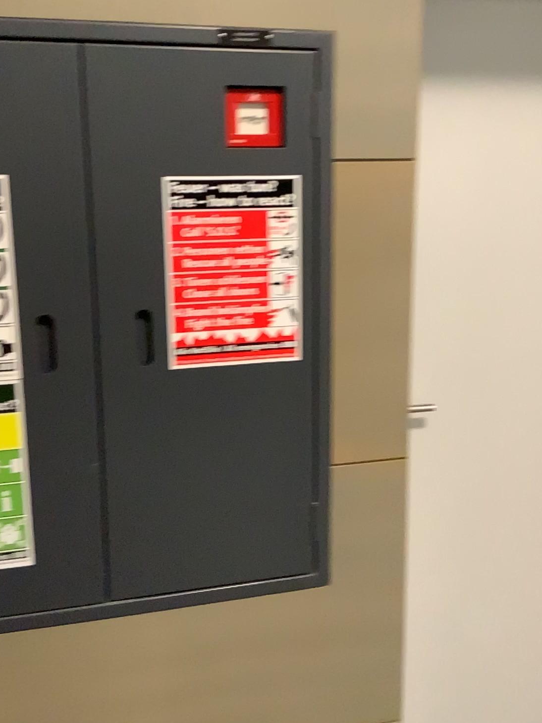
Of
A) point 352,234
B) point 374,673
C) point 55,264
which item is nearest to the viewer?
point 55,264

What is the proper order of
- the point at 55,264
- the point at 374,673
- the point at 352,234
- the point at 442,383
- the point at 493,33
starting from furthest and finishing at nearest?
the point at 442,383 → the point at 493,33 → the point at 374,673 → the point at 352,234 → the point at 55,264

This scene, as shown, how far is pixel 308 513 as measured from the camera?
1354mm

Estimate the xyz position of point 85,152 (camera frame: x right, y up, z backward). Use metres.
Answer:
(-0.27, 0.30, -1.12)

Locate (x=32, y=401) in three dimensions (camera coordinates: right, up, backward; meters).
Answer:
(-0.36, -0.06, -1.20)

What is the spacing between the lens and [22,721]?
1.33 meters

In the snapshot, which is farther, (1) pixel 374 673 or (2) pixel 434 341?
(2) pixel 434 341

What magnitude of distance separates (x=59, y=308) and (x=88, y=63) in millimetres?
356

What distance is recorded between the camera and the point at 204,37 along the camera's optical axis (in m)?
1.12

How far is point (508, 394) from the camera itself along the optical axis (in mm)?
1972

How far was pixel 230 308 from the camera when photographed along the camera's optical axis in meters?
1.23

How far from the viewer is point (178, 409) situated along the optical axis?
125 cm

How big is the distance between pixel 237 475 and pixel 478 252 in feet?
2.94

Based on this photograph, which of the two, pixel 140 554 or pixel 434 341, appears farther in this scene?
pixel 434 341

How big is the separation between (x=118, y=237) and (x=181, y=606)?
0.62 metres

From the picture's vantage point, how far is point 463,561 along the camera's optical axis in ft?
6.78

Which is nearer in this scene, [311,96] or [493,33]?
[311,96]

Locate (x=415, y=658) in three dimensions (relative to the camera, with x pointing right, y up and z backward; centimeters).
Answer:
(37, -76, -209)

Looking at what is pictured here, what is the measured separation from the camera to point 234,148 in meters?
1.17

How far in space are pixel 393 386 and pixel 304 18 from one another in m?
0.59

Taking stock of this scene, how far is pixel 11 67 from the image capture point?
3.53 ft

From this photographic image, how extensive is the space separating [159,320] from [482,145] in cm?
99

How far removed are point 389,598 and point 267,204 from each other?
718mm
